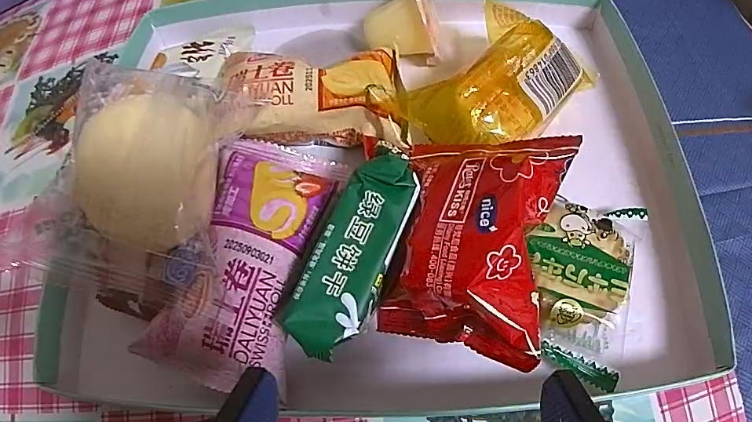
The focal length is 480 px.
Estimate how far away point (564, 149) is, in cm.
15.7
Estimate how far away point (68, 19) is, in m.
0.303
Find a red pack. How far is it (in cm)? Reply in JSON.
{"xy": [464, 283], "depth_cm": 15.0}
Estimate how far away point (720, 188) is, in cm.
22.9
